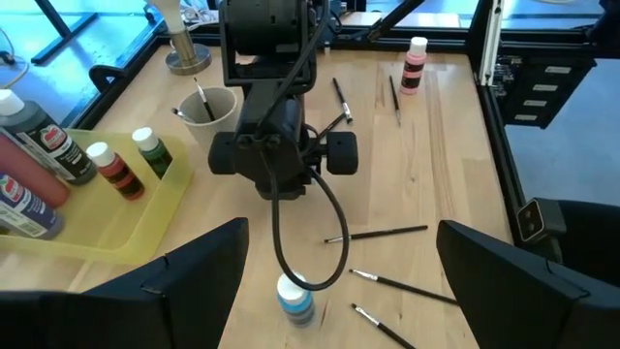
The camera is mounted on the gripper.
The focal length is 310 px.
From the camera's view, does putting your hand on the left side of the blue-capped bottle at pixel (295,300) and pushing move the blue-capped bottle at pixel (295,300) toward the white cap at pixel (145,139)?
no
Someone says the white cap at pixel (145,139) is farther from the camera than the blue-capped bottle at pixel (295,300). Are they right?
yes
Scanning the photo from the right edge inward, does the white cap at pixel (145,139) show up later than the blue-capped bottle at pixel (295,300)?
yes
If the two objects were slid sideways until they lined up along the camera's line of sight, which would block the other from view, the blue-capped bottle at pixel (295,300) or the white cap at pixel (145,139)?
the blue-capped bottle
